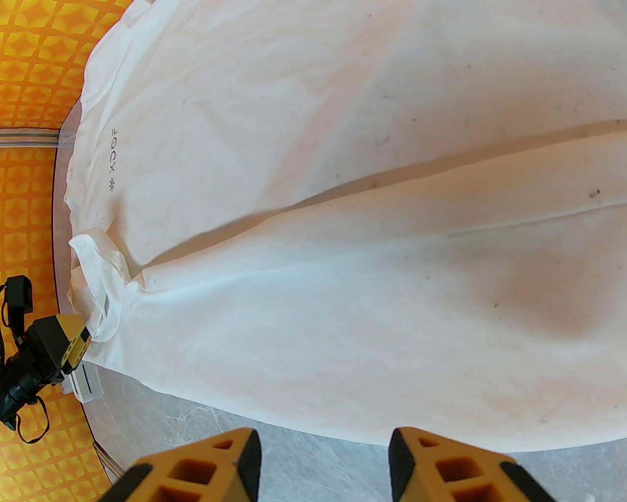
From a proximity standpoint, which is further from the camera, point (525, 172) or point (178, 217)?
point (178, 217)

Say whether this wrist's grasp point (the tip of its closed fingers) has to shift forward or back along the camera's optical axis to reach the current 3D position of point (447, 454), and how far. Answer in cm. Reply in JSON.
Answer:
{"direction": "back", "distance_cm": 2.2}

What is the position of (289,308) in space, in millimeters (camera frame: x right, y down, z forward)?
(-15, 21, 175)

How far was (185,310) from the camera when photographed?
0.736ft

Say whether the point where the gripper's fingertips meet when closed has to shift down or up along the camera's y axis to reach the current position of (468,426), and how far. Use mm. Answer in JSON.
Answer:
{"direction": "down", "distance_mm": 24}

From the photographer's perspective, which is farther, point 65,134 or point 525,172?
point 65,134

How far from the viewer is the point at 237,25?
0.183 meters

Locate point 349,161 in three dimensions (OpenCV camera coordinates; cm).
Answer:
(1.5, -5.1, 15.1)

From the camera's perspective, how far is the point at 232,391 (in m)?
0.206

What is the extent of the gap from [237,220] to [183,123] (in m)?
0.101

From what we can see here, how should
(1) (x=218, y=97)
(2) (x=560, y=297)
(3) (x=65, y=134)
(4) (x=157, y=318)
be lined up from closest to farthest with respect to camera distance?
1. (2) (x=560, y=297)
2. (1) (x=218, y=97)
3. (4) (x=157, y=318)
4. (3) (x=65, y=134)

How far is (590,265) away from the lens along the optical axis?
97mm

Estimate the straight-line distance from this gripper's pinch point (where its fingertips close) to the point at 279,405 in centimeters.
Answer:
10.4

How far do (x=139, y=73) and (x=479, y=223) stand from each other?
347 mm

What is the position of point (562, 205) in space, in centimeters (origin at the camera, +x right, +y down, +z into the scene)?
(9.9, -2.6, 10.2)

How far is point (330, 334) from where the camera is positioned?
0.535 ft

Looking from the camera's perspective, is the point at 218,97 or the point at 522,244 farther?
the point at 218,97

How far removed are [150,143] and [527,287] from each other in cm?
28.9

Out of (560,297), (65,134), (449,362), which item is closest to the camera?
(560,297)

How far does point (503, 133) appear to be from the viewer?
0.370 ft

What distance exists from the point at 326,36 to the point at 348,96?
0.151ft

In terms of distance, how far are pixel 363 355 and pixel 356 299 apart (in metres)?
0.027

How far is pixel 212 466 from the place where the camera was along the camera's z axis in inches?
2.53

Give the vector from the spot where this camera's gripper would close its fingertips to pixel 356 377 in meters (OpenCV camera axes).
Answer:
(0.018, 0.005, 0.067)

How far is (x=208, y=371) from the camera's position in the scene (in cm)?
21.7

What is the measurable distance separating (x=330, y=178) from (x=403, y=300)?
0.068 m

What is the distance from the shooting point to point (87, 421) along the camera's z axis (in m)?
0.529
